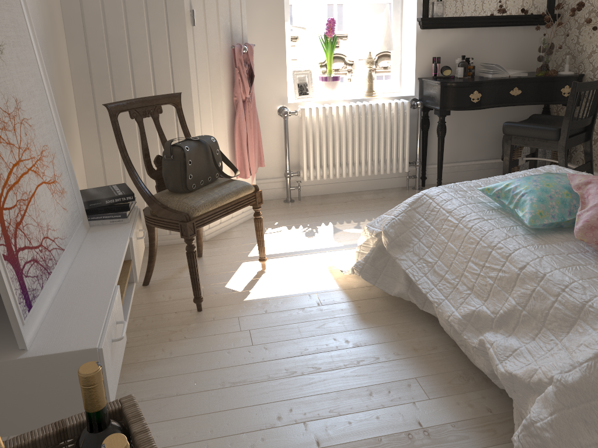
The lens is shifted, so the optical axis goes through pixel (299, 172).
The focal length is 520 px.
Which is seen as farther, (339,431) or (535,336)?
(339,431)

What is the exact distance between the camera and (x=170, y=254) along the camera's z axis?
2.88m

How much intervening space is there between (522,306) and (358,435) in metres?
0.62

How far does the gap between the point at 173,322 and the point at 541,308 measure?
57.0 inches

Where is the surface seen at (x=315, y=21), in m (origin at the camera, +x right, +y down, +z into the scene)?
(0.12, -1.10, 3.77)

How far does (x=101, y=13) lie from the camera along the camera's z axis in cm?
264

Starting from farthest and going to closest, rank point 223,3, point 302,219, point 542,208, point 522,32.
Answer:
point 522,32 → point 302,219 → point 223,3 → point 542,208

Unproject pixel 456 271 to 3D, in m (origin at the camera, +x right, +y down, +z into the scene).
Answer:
(0.56, 0.35, 1.83)

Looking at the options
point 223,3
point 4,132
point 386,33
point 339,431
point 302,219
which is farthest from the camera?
point 386,33

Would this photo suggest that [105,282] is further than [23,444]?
Yes

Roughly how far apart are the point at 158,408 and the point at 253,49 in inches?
86.2

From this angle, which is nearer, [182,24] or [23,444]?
[23,444]

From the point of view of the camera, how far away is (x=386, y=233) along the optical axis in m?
2.17

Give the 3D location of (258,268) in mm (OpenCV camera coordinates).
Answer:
(-207, 499, 2661)

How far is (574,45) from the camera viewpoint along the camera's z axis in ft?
12.2

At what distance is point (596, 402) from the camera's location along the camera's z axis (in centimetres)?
112

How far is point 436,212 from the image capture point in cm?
209

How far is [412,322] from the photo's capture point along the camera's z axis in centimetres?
213

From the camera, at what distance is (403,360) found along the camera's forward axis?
1885 mm

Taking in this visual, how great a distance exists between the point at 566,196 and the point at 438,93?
1857mm

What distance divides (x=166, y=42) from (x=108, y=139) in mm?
607

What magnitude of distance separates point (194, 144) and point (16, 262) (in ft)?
3.68

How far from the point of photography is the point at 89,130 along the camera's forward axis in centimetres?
277
